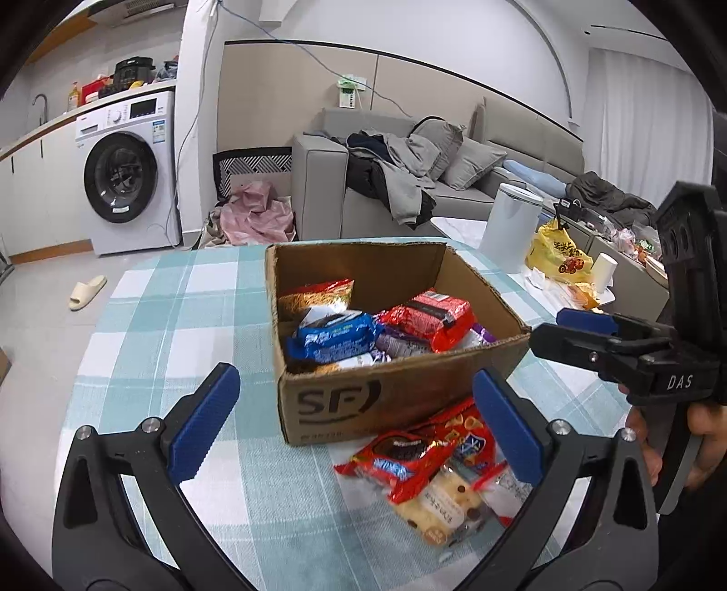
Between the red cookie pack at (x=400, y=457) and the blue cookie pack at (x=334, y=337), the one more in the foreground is the red cookie pack.
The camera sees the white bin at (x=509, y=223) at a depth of 804 millimeters.
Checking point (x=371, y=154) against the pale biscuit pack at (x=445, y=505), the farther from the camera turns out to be point (x=371, y=154).
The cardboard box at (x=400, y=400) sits 225 millimeters from the camera.
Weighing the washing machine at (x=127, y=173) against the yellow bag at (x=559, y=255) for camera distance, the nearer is the yellow bag.
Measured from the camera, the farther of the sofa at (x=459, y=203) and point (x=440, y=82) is point (x=440, y=82).
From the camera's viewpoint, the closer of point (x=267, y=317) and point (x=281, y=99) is point (x=267, y=317).
